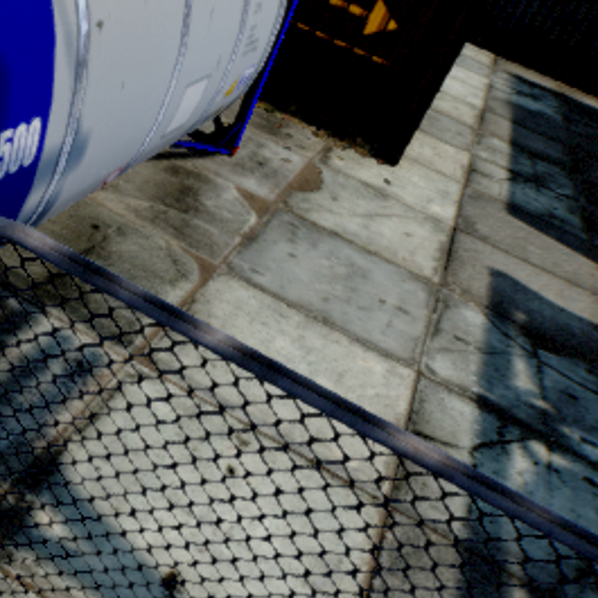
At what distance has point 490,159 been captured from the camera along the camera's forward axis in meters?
14.1

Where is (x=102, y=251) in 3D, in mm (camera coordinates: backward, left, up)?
(-6277, 1769, 425)

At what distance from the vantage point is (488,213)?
1149 centimetres

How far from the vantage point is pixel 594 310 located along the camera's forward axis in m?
9.92

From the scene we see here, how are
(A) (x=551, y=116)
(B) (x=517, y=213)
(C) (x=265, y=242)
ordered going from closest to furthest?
(C) (x=265, y=242)
(B) (x=517, y=213)
(A) (x=551, y=116)

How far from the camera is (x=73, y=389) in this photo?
4.71 m

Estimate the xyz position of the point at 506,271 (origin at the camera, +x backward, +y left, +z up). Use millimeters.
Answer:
(-9813, -2439, 305)

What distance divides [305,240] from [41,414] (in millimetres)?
4375

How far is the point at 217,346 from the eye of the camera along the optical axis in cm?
205

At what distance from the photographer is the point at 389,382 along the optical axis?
21.4 feet

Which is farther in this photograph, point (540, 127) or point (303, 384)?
point (540, 127)

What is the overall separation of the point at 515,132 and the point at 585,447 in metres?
11.0

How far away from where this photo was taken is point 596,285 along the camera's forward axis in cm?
1071

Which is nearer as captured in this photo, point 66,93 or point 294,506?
point 66,93

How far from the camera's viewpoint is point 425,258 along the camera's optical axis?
30.0 feet

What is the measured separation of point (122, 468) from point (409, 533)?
2.01 meters

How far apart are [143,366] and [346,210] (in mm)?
4736

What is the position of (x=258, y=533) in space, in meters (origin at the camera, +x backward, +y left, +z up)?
(-4.44, 0.27, -1.45)

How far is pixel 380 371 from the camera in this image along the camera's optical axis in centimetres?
662

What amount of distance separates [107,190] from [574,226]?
8.08 meters

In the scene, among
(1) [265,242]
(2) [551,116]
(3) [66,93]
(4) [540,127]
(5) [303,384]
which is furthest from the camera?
(2) [551,116]

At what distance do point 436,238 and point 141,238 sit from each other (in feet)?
14.4

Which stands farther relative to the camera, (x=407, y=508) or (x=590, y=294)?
(x=590, y=294)
